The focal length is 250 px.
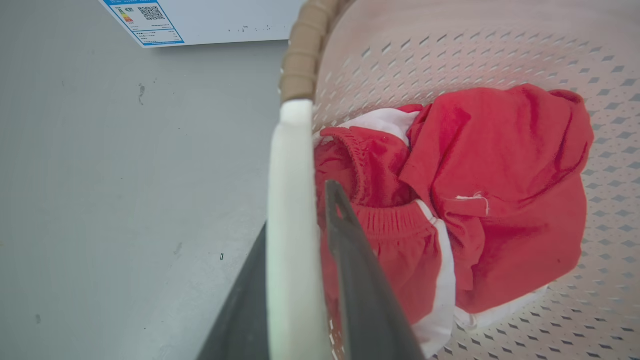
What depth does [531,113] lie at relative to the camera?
0.202 m

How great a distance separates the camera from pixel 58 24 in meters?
0.417
